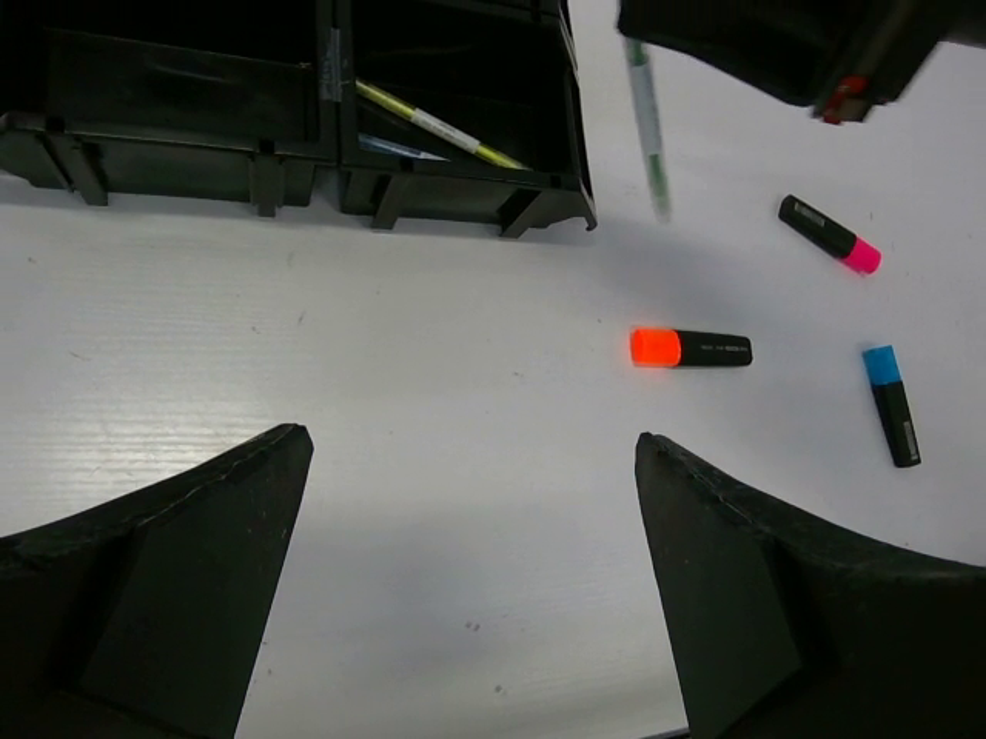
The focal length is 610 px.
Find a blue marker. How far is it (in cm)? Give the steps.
Location: (882, 362)
Endpoints: (876, 347), (909, 465)
Size in the image = sqrt((909 - 876)^2 + (465 - 347)^2) = 123 px
Real size ≈ 10.3 cm
Distance = focal length * real size / size in the image = 610 * 10.3 / 123 = 51.1 cm
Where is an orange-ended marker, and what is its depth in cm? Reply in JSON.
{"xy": [655, 347], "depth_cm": 43.2}
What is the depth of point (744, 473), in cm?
45.8
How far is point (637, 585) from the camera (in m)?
0.409
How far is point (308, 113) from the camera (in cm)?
38.6
